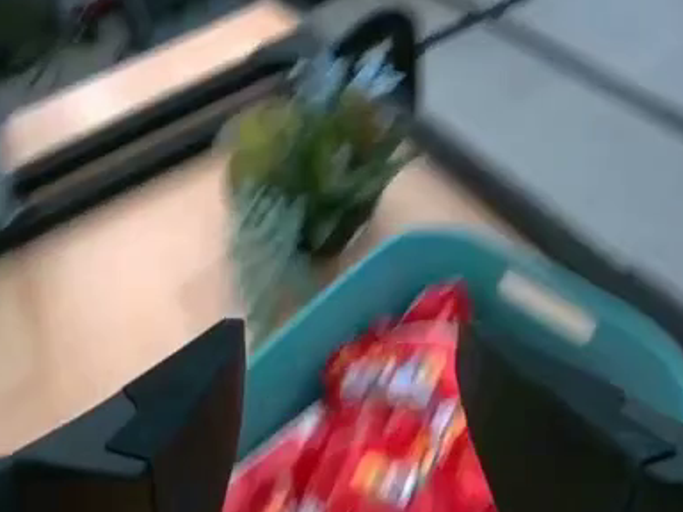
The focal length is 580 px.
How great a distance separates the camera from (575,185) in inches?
58.30

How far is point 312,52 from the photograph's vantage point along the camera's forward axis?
501 millimetres

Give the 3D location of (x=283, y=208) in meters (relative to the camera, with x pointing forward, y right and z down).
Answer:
(0.327, -0.034, -0.027)

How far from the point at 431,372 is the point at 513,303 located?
0.221 ft

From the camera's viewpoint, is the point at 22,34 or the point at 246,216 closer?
the point at 246,216

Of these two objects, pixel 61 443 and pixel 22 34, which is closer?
pixel 61 443

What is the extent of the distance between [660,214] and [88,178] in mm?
1334

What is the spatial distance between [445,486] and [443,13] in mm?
2149

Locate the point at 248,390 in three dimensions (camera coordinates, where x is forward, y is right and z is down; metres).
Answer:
(0.254, -0.042, 0.059)

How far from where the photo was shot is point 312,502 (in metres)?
0.231

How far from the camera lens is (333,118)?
0.307m

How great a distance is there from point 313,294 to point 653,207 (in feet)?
4.278

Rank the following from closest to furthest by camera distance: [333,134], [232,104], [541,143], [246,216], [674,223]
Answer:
[333,134], [246,216], [232,104], [674,223], [541,143]

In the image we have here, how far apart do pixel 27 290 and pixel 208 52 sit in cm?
29.6

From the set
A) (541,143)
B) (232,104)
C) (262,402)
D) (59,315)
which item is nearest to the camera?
(262,402)

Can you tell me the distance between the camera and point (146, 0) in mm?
1935

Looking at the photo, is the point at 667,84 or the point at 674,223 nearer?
the point at 674,223

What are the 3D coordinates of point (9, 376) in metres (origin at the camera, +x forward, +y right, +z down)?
(0.364, -0.219, 0.079)

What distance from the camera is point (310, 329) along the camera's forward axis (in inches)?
10.47

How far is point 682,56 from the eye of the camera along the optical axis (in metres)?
1.748

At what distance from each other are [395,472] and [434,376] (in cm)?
4.1

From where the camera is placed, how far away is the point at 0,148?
0.488m

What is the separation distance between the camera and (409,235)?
283 mm
